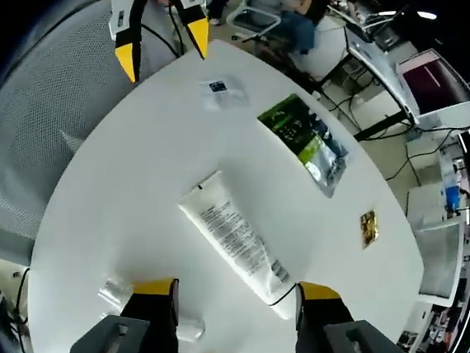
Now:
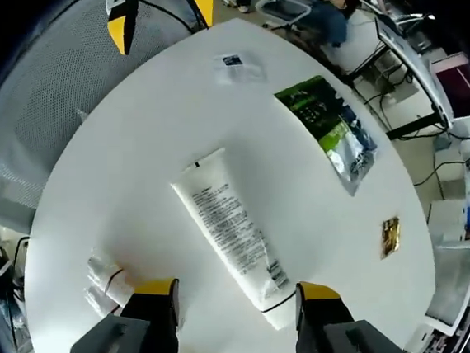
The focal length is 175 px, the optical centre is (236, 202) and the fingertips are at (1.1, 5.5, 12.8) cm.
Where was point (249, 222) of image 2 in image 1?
[251, 231]
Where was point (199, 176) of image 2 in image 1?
[204, 197]
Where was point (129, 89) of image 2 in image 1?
[123, 115]
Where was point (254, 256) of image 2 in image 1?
[258, 259]
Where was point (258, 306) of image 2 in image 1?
[266, 301]
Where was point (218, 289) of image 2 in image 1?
[231, 290]
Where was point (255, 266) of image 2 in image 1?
[261, 266]
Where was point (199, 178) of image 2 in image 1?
[204, 199]
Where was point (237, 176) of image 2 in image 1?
[235, 194]
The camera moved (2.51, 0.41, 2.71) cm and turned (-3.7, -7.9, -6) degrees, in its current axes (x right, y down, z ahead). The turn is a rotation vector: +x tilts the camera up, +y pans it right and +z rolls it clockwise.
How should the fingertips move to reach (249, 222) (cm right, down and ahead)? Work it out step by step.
Match in image 1: (251, 231)
Lens distortion: small
With the camera's turn undone = (251, 231) rotated by (3.7, 7.9, 6) degrees = (273, 223)
Parallax in x = 273 − 249 = 24 px
Pixels from centre = 273 − 236 = 37 px
Depth = (focal length × move right − pixels from centre × move ahead) / parallax = (175 × 2.51 − 37 × 2.71) / 24 = (439.25 − 100.27) / 24 = 338.98 / 24 = 14.1 cm
Right of the camera = (x − centre x) × depth / focal length = (249 − 236) × 14.1 / 175 = 1.0 cm
Down from the camera = (y − centre y) × depth / focal length = (222 − 202) × 14.1 / 175 = 1.6 cm
Offset = (right, down, depth) − fingertips = (1.0, 1.6, 14.1) − (1.1, 5.5, 12.8) = (-0.1, -3.9, 1.3) cm
Between the fingers? no
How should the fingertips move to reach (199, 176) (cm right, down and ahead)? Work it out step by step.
Match in image 1: (204, 197)
Lens distortion: small
With the camera's turn undone = (204, 197) rotated by (3.7, 7.9, 6) degrees = (230, 184)
Parallax in x = 230 − 199 = 31 px
Pixels from centre = 230 − 236 = -6 px
Depth = (focal length × move right − pixels from centre × move ahead) / parallax = (175 × 2.51 − (-6) × 2.71) / 31 = (439.25 − (-16.26)) / 31 = 455.51 / 31 = 14.7 cm
Right of the camera = (x − centre x) × depth / focal length = (199 − 236) × 14.7 / 175 = -3.1 cm
Down from the camera = (y − centre y) × depth / focal length = (176 − 202) × 14.7 / 175 = -2.2 cm
Offset = (right, down, depth) − fingertips = (-3.1, -2.2, 14.7) − (1.1, 5.5, 12.8) = (-4.2, -7.7, 1.9) cm
Between the fingers? no
